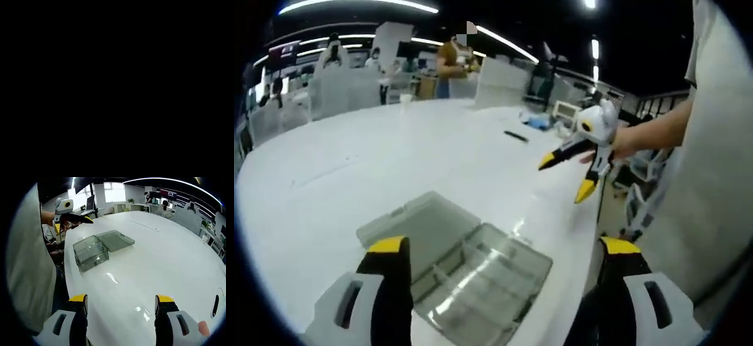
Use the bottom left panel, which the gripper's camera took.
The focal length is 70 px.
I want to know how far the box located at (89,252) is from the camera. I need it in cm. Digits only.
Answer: 26.9
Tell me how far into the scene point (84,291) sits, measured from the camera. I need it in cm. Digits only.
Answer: 19.4
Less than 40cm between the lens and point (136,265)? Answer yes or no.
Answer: Yes.
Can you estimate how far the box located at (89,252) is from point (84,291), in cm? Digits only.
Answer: 14.6
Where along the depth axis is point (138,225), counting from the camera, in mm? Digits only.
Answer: 504
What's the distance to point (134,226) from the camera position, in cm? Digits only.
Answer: 48.5
